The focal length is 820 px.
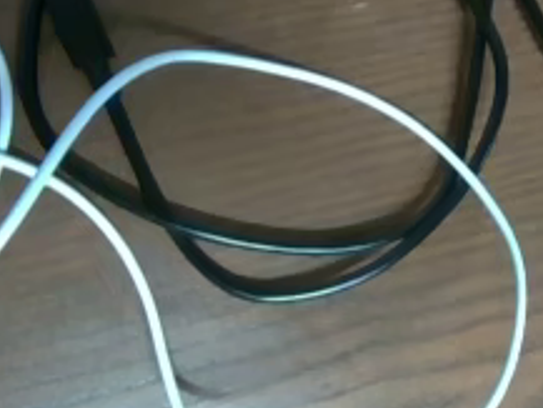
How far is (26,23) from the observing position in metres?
0.239

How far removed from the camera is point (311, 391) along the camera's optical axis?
24.7 centimetres

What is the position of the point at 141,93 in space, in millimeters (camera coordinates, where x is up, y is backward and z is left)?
(30, -244, 34)

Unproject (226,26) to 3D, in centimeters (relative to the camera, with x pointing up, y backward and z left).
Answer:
(5.1, -24.9, 1.1)

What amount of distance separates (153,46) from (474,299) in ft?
0.404

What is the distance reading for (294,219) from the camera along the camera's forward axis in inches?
9.82

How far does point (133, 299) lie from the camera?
23.9cm

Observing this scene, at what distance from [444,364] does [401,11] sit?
0.113 metres

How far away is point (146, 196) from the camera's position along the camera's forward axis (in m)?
0.240

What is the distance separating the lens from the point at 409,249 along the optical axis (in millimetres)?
251

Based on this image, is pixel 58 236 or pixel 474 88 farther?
pixel 474 88

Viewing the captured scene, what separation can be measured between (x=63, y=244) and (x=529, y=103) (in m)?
0.151

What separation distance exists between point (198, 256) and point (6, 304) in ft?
0.166

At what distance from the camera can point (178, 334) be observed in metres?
0.241

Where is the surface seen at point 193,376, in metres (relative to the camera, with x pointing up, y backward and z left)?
(-0.050, -0.241, 0.021)

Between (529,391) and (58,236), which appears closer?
(58,236)

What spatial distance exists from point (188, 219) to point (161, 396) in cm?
5.1

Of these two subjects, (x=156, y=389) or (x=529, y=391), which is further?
(x=529, y=391)

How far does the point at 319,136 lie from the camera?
0.828 ft

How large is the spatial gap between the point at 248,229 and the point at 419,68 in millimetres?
75

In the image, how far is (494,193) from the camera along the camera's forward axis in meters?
0.263
